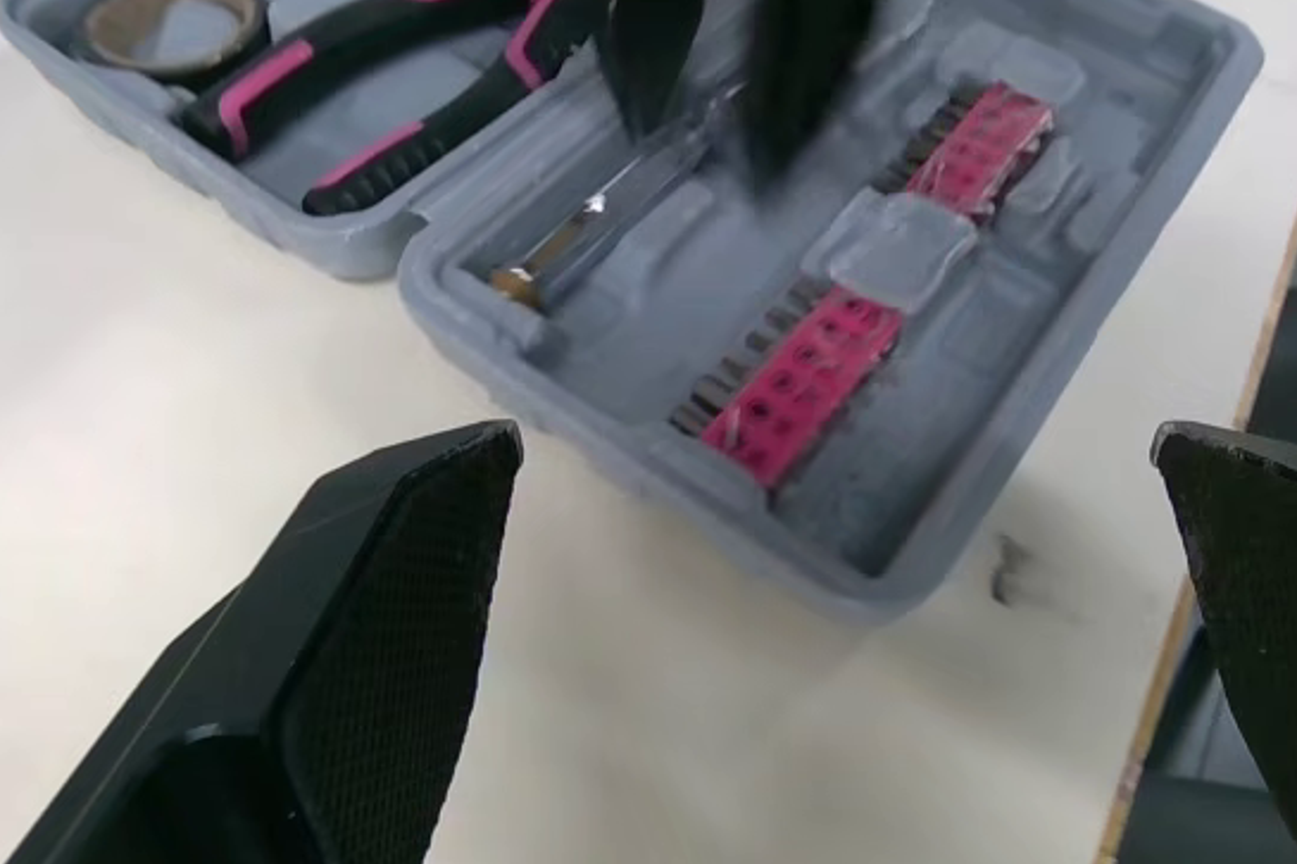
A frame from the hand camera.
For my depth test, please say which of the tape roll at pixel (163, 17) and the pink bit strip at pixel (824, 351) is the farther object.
It would be the tape roll.
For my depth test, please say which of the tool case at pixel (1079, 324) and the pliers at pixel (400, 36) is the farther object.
It would be the pliers.
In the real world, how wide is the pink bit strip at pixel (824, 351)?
Best guess: 0.7 in.
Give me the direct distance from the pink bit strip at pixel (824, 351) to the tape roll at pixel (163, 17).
I get 7.2 in.
